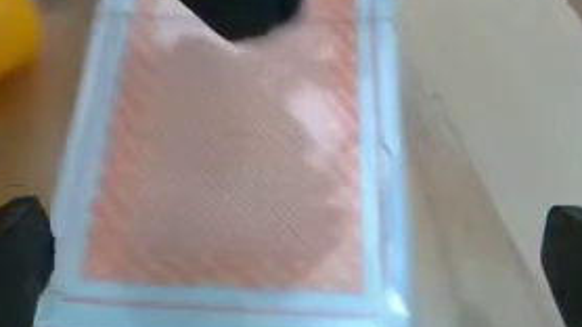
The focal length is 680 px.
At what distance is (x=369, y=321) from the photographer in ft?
0.39

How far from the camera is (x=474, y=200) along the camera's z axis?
150 mm

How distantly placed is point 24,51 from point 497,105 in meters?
0.11

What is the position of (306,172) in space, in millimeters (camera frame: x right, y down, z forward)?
(3, 2, 132)

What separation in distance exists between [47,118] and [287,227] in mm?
69

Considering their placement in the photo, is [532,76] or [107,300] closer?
[107,300]

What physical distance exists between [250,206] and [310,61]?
36 mm

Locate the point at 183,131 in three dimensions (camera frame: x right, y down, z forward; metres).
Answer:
(-0.022, -0.007, 0.136)

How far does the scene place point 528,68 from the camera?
167 millimetres

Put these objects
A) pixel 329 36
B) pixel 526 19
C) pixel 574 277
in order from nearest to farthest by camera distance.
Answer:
pixel 574 277 → pixel 329 36 → pixel 526 19

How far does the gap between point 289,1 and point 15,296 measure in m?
0.06

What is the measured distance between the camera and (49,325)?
0.380ft

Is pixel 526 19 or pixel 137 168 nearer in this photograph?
pixel 137 168

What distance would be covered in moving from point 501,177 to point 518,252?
17mm

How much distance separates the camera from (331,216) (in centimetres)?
12.7

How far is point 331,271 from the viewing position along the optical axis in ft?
0.40

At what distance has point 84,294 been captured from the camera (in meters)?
0.12

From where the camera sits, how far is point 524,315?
5.46 inches

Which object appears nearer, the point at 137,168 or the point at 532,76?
the point at 137,168

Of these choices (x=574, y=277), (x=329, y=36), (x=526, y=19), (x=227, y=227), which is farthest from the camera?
(x=526, y=19)

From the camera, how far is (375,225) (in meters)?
0.13

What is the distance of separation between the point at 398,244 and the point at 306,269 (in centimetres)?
1.7

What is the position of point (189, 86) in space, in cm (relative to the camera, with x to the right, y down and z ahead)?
(-2.1, -1.6, 14.1)
